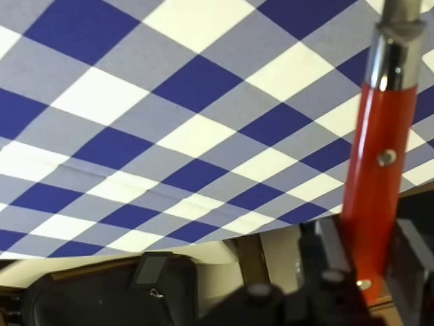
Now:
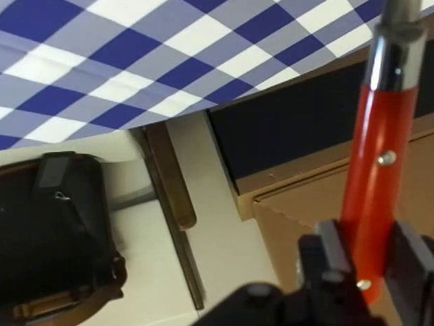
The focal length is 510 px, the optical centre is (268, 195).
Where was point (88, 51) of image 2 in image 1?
[161, 177]
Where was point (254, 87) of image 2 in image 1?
[328, 210]
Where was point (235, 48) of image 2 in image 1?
[303, 176]
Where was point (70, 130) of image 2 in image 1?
[148, 242]
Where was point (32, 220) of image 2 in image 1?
[125, 314]
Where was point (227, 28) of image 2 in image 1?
[293, 159]
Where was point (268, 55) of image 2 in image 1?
[339, 182]
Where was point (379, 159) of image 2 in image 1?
moved
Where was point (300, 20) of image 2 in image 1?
hidden
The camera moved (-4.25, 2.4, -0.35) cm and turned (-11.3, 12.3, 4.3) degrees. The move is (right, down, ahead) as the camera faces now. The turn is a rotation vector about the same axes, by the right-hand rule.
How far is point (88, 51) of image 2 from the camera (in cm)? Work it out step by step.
In image 1: (161, 177)
Lens distortion: small
Corrected for the turn = (161, 177) rotated by (11.3, -12.3, -4.3) degrees = (29, 82)
Disparity in x = 29 - 88 = -59 px
Pixels from centre = 29 - 268 = -239 px
Depth = (focal length × move right - pixels from centre × move ahead) / disparity = (510 × (-4.25) - (-239) × (-0.35)) / (-59) = (-2167.5 - 83.65) / (-59) = -2251.15 / (-59) = 38.2 cm
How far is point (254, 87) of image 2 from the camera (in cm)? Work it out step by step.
In image 1: (328, 210)
Lens distortion: small
Corrected for the turn = (328, 210) rotated by (11.3, -12.3, -4.3) degrees = (215, 108)
Disparity in x = 215 - 254 = -39 px
Pixels from centre = 215 - 268 = -53 px
Depth = (focal length × move right - pixels from centre × move ahead) / disparity = (510 × (-4.25) - (-53) × (-0.35)) / (-39) = (-2167.5 - 18.55) / (-39) = -2186.05 / (-39) = 56.1 cm
